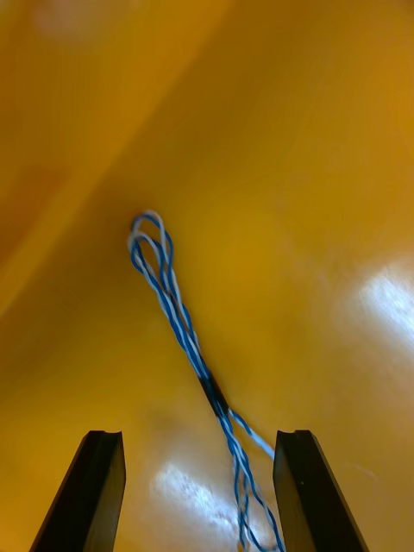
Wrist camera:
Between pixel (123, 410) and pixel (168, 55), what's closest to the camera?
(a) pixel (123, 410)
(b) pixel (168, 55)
b

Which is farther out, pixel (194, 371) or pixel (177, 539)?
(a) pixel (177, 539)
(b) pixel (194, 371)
a

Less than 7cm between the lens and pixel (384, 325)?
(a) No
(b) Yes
a

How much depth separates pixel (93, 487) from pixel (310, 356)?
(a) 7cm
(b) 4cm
b

